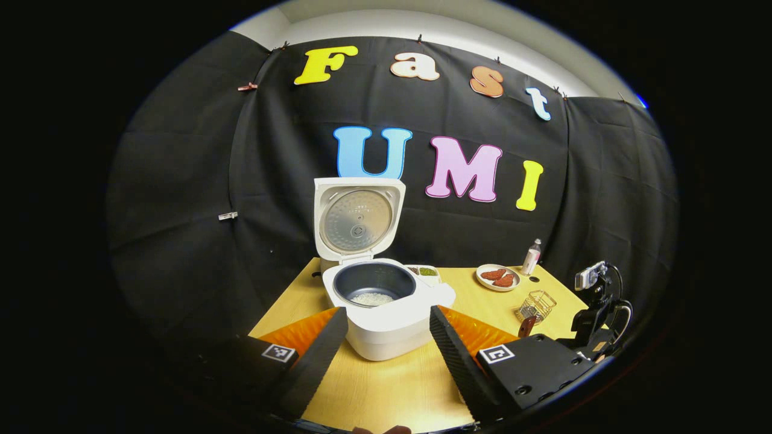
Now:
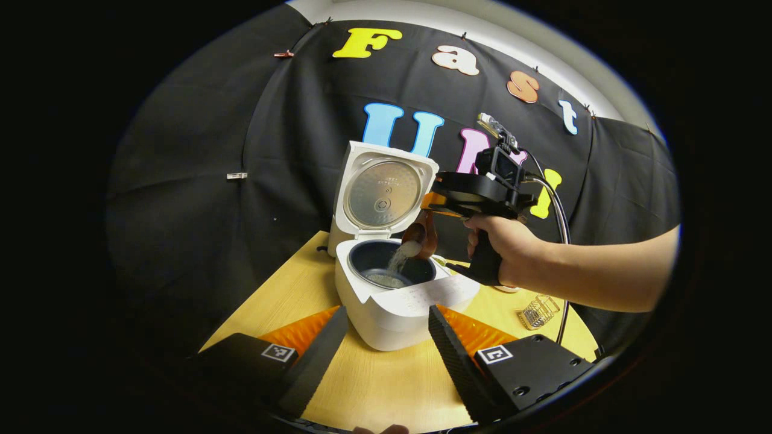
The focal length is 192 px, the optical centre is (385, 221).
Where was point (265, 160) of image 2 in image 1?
[251, 197]
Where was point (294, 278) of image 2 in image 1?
[294, 303]
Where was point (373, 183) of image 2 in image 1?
[344, 213]
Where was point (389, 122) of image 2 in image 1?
[360, 143]
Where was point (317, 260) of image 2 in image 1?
[313, 285]
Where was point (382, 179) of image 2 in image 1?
[351, 208]
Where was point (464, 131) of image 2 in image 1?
[434, 140]
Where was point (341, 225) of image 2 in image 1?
[323, 255]
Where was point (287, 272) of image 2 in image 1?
[288, 299]
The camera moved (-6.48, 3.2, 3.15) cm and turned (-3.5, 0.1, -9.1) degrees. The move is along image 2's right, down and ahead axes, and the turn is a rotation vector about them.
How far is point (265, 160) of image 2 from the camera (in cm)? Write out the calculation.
Same point in image 1: (251, 197)
Lens distortion: too large to triangulate
Depth by eye ≈ 69.0 cm
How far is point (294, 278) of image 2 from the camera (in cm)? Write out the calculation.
Same point in image 1: (294, 303)
Lens distortion: too large to triangulate
Depth by eye ≈ 47.7 cm
